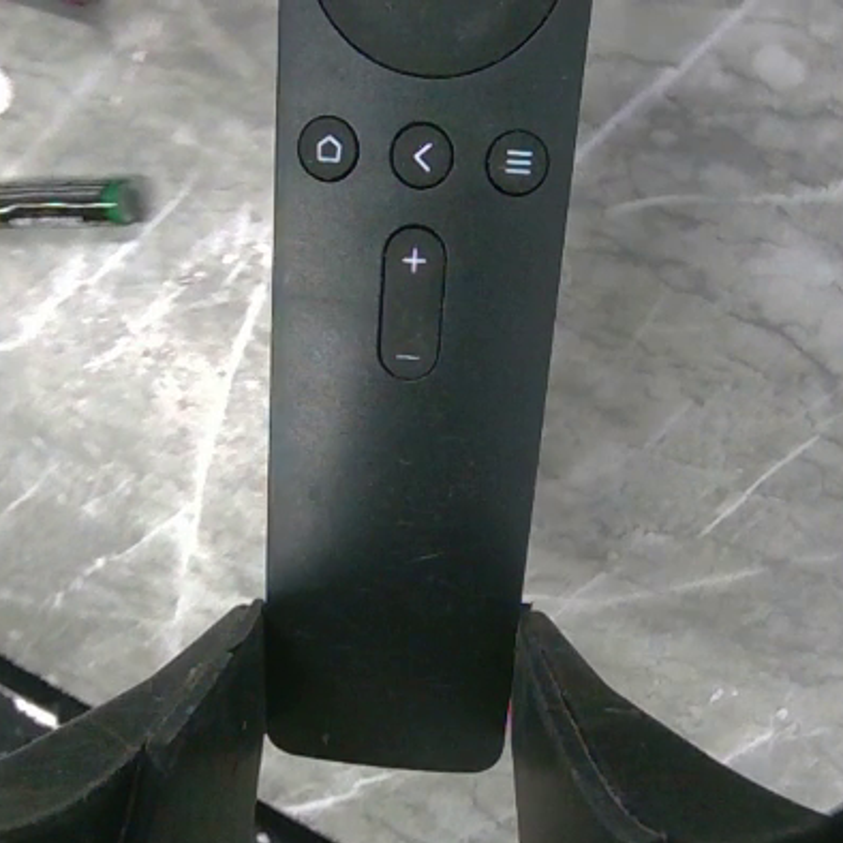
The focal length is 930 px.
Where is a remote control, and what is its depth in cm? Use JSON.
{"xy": [424, 84], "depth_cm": 11.2}
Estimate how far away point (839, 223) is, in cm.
18.0
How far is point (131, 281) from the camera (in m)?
0.208
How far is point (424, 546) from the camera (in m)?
0.133
